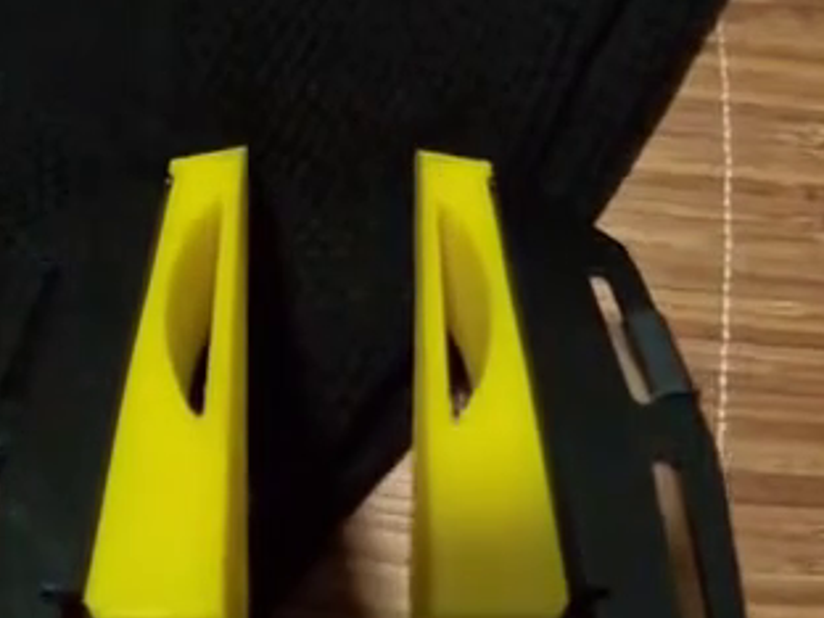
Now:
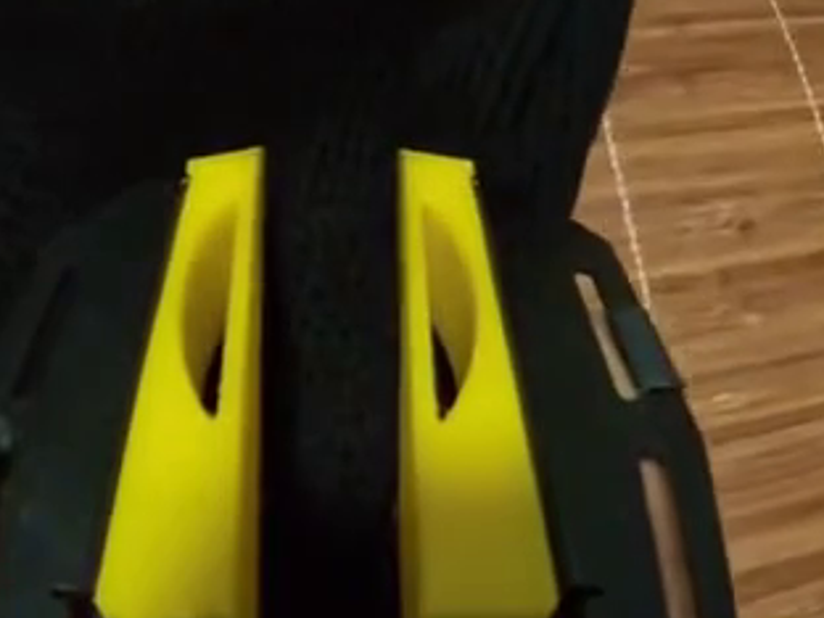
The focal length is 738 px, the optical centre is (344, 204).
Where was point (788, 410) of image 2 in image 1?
out of view
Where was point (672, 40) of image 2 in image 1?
out of view
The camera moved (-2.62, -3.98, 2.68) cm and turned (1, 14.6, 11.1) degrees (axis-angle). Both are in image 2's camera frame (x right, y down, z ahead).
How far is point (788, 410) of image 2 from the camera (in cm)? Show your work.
In image 1: out of view, so can't triangulate
Estimated depth ≈ 17.3 cm
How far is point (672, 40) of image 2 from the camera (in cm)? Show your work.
In image 1: out of view, so can't triangulate
Estimated depth ≈ 21.4 cm
